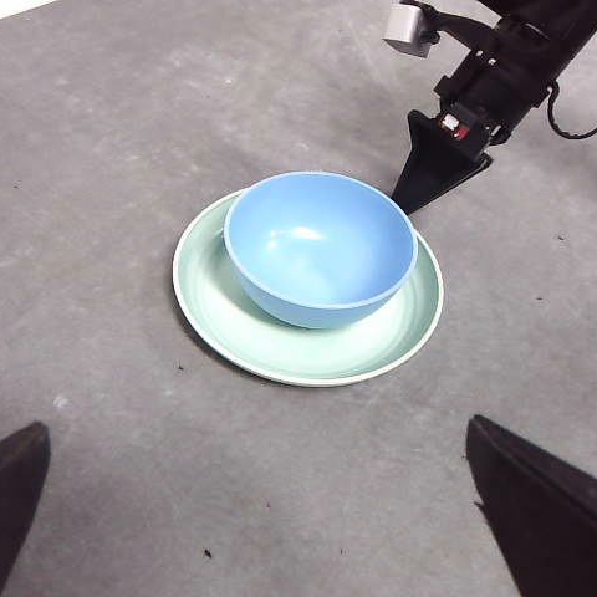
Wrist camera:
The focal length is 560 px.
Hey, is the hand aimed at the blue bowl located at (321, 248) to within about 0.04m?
nope

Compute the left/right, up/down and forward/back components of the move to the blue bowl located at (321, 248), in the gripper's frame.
right 0.049m, then down 0.051m, then forward 0.341m

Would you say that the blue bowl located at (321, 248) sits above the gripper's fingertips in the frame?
yep

